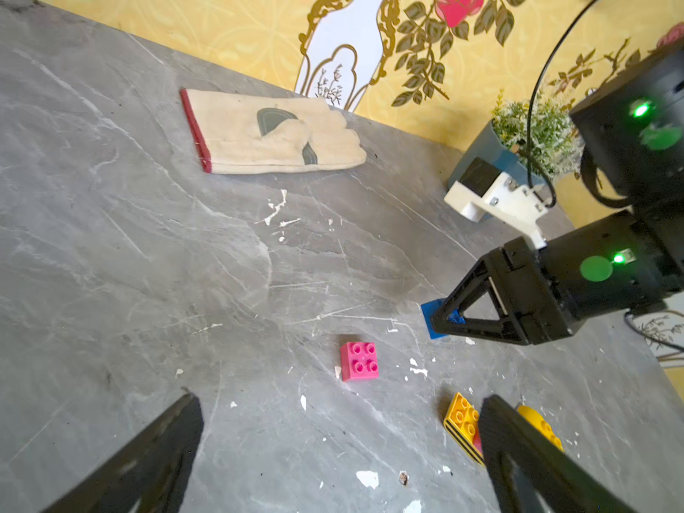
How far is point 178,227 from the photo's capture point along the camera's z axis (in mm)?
282

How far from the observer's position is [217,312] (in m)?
0.26

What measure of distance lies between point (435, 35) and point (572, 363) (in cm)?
53.6

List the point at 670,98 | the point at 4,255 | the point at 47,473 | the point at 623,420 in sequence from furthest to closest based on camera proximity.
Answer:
1. the point at 623,420
2. the point at 4,255
3. the point at 47,473
4. the point at 670,98

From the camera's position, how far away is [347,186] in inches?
16.63

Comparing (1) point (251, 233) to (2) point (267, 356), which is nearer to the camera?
(2) point (267, 356)

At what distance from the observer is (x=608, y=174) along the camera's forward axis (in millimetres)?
140

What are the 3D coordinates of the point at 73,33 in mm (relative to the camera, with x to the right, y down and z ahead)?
(-328, -254, 334)

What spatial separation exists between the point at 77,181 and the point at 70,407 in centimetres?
18.5

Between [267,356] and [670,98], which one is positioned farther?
[267,356]

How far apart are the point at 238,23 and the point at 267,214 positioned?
286 mm

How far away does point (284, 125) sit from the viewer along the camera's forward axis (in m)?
0.40

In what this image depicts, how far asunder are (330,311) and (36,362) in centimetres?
22.9

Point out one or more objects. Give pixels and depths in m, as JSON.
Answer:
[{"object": "yellow brick", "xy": [462, 418], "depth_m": 0.294}, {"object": "cream work glove", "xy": [275, 132], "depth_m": 0.387}, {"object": "blue square lego brick", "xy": [429, 311], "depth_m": 0.260}]

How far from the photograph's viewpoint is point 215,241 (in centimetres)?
29.2

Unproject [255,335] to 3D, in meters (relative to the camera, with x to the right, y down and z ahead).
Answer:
(-0.080, 0.068, 0.266)

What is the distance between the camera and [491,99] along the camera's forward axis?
594mm

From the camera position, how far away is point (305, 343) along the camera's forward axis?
28.2cm
